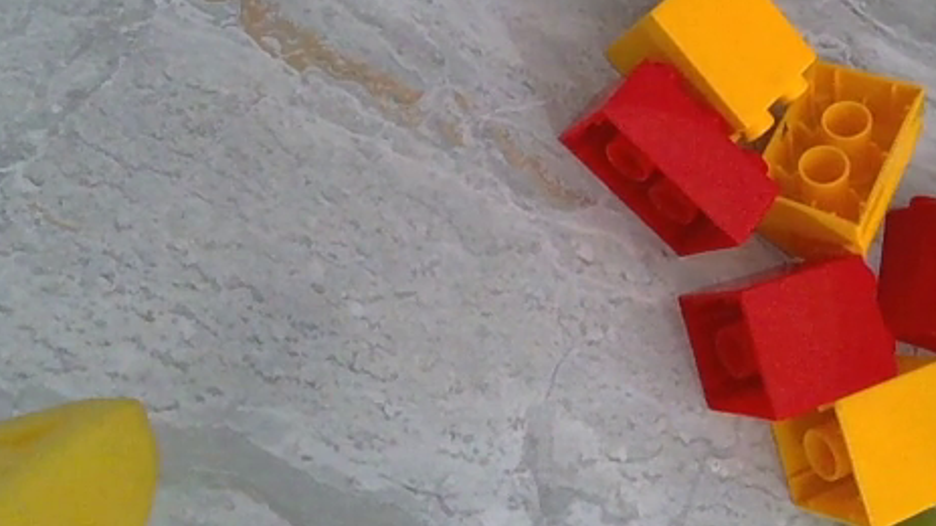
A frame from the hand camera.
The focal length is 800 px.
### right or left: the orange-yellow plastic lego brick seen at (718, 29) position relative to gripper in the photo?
right

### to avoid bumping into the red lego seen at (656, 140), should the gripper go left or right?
left

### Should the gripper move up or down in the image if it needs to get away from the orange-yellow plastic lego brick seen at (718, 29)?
down

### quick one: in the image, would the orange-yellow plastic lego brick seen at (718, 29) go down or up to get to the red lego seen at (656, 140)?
down

